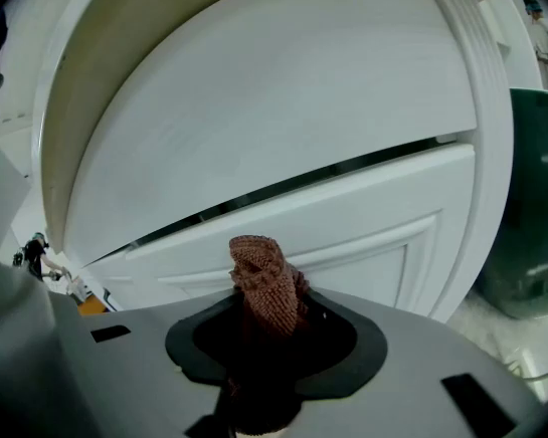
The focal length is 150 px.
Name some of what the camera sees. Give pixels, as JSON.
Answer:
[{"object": "dark red knitted cloth", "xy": [262, 274]}]

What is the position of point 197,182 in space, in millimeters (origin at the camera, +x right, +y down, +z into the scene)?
(-38, -18, 69)

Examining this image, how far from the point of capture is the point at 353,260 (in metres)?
0.081

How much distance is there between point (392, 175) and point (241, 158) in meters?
0.066

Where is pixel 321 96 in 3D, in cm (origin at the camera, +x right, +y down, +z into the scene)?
(1.8, -4.5, 4.5)

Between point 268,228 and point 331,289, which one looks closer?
point 268,228

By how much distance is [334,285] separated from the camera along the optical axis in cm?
9.8

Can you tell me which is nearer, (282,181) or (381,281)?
(282,181)

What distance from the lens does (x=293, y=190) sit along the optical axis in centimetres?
7.0

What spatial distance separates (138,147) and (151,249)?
0.080m

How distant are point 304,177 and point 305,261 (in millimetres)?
46

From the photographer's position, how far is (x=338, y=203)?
6.5cm

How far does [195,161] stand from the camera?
0.064m

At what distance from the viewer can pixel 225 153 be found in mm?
61

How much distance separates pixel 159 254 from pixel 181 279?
0.029 meters

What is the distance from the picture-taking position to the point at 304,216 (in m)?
0.070

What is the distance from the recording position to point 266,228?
0.075m

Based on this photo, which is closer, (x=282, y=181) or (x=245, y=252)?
(x=282, y=181)
